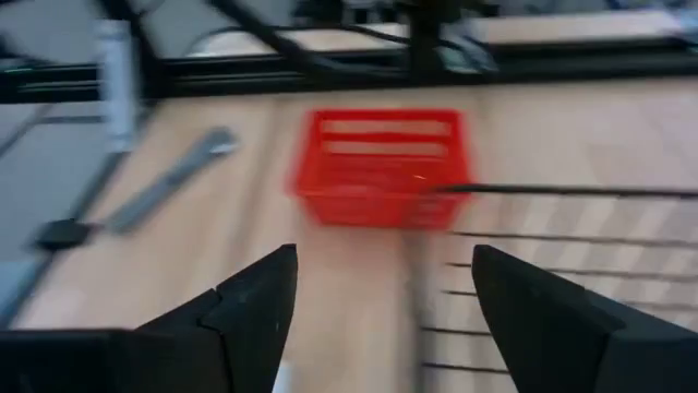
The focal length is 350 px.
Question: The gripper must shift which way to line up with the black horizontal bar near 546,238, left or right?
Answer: right

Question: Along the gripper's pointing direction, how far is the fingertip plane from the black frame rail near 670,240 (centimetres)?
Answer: 16.7 cm

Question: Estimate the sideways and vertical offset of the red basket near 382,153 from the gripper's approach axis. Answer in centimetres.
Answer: right 2.2 cm and down 2.9 cm

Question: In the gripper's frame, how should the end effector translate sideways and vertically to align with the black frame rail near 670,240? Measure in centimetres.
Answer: right 25.7 cm and down 8.0 cm

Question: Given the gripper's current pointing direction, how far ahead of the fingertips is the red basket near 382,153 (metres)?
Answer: 0.266 m

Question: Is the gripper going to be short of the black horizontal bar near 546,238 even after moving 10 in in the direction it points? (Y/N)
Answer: N

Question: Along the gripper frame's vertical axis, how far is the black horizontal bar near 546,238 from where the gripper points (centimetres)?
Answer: down 8.3 cm

